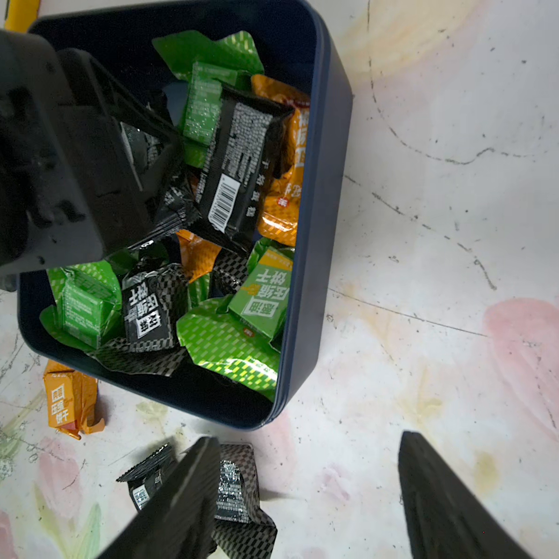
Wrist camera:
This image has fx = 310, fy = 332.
The fingertips will meet the black packet at (247, 142) after a gripper-frame move of 0.031 meters to the left, 0.073 meters up and 0.107 meters forward.
The fingertips will meet the shallow navy-blue storage box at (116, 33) after a gripper-frame move of 0.111 meters to the left, 0.123 meters up and 0.155 meters forward.
